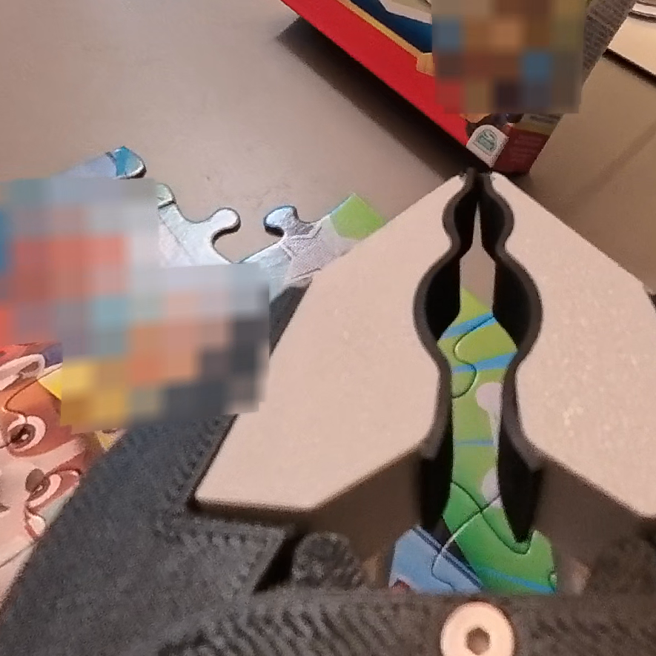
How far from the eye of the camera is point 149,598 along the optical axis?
0.221ft

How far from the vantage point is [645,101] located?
0.949ft

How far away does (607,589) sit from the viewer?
0.185 feet

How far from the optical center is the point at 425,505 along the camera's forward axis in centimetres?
8.0

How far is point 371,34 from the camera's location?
274 mm

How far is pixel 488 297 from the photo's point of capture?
0.768 feet

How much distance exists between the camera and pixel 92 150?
0.293 m

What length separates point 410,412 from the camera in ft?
0.253
